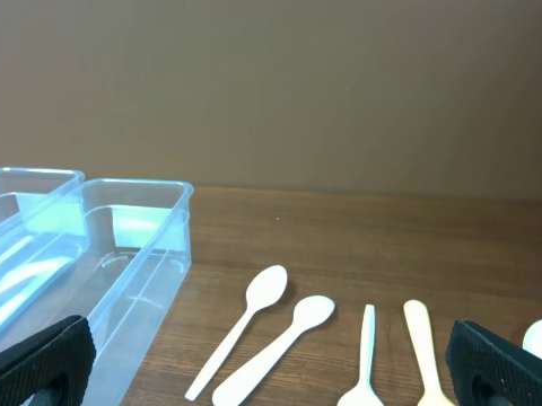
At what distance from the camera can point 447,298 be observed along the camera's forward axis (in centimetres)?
38.5

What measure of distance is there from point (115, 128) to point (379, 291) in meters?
0.51

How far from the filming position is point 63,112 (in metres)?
0.63

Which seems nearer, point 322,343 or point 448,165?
point 322,343

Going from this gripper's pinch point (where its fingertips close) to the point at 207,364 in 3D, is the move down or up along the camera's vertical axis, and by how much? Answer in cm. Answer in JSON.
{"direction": "down", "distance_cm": 10.2}

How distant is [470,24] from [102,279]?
573 mm

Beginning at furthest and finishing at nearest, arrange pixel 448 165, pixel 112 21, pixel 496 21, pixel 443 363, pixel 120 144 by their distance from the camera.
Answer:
pixel 120 144, pixel 448 165, pixel 112 21, pixel 496 21, pixel 443 363

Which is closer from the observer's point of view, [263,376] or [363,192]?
[263,376]

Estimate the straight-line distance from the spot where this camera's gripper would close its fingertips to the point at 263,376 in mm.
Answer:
229

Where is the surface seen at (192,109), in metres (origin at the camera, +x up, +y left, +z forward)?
(0.152, 0.128, 0.598)

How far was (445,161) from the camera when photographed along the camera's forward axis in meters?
0.59

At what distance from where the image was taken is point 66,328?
0.08 meters

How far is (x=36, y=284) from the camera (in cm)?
39.7

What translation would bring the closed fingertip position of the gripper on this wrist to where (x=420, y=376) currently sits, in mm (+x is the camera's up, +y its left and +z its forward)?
(-108, -123, 204)

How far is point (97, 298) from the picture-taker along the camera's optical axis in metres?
0.38

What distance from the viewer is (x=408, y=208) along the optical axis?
0.58 m

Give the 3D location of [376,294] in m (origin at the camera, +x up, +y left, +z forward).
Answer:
(-0.098, -0.112, 0.390)

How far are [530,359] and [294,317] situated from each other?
0.974 feet

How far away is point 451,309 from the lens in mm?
369

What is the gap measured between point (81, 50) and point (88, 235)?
31.6 cm

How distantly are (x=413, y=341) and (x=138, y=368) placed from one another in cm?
24.2

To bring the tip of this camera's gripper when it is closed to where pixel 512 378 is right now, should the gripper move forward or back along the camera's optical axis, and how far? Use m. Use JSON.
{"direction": "back", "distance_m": 0.024}

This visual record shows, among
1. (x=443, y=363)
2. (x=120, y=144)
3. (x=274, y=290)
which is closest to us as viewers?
(x=443, y=363)

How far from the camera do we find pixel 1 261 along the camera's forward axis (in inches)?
16.54

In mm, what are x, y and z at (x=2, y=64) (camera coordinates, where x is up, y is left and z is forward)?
(230, 446, 600)

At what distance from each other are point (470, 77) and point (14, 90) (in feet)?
2.41

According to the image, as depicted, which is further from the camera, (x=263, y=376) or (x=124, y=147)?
(x=124, y=147)
